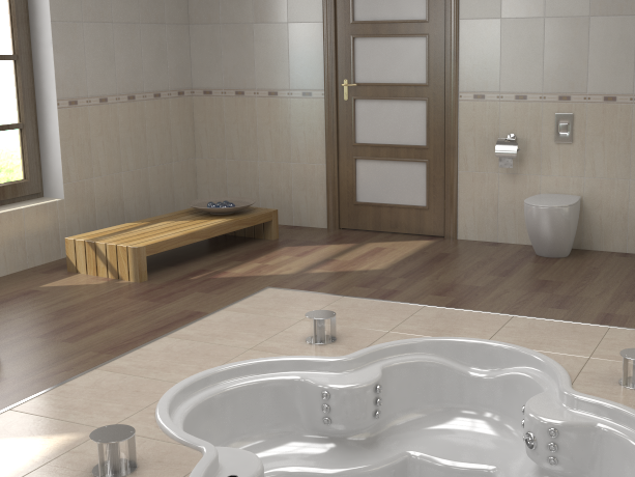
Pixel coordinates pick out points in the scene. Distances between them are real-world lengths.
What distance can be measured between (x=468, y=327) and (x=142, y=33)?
3.66 meters

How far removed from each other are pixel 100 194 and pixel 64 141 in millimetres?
519

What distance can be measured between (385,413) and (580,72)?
9.68ft

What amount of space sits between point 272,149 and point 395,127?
1.06m

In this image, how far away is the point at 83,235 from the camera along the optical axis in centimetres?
602

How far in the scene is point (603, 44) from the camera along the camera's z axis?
591 cm

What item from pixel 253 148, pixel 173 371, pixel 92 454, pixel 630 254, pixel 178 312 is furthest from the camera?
pixel 253 148

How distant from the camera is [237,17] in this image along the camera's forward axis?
283 inches

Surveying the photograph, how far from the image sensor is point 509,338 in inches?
174

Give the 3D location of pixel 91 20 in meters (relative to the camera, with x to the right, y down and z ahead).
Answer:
(-1.55, -1.50, 6.44)

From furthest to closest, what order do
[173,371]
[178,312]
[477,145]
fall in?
[477,145] > [178,312] > [173,371]

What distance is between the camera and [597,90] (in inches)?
236

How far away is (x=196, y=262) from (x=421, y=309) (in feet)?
6.00

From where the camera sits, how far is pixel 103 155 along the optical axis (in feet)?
21.8

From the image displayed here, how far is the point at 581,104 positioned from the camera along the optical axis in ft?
19.9

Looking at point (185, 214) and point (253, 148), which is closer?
point (185, 214)

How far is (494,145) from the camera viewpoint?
252 inches

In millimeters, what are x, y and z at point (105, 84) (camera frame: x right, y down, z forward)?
(-1499, -1090, 6608)

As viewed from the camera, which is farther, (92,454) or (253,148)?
(253,148)

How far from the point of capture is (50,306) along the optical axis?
5.22m

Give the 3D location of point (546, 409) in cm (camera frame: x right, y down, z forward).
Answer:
(93, 69, 369)

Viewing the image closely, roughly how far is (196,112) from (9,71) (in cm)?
177
